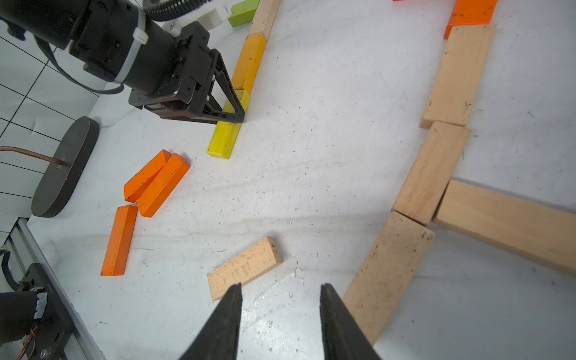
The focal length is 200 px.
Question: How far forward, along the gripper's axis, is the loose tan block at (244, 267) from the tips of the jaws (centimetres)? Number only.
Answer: 7.1

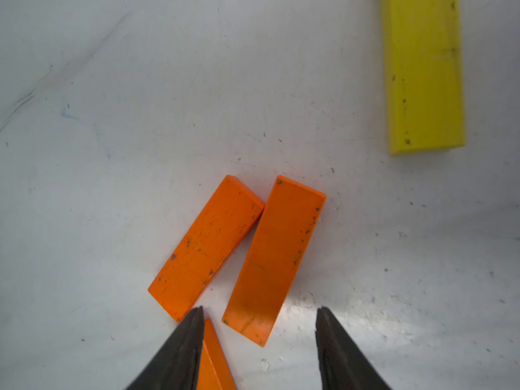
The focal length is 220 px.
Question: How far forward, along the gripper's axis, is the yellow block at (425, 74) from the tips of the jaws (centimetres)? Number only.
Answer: 5.5

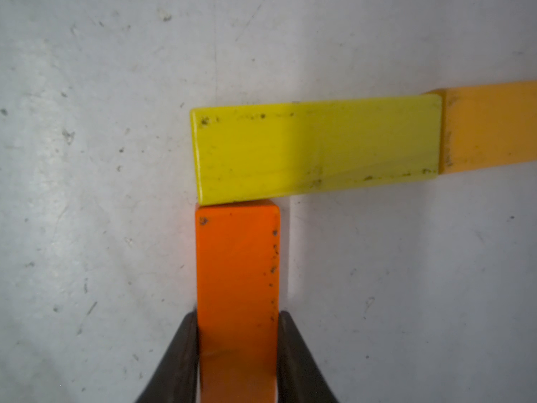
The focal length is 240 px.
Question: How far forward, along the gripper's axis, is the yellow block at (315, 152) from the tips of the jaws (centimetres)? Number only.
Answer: 1.4

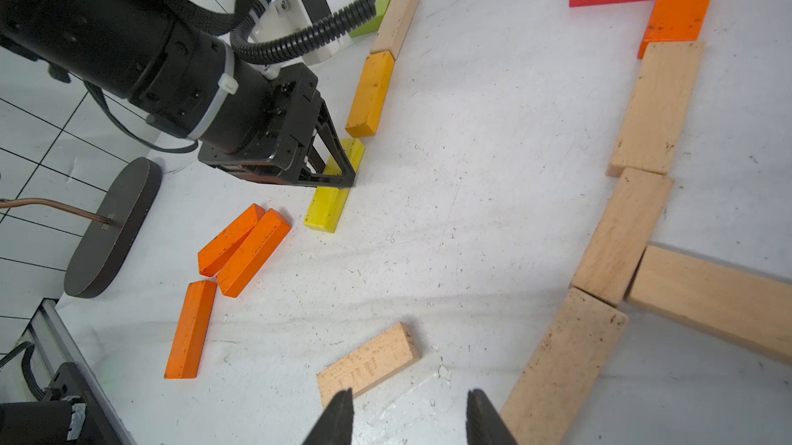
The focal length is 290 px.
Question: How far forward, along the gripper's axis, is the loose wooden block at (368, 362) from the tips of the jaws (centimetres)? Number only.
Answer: 8.2

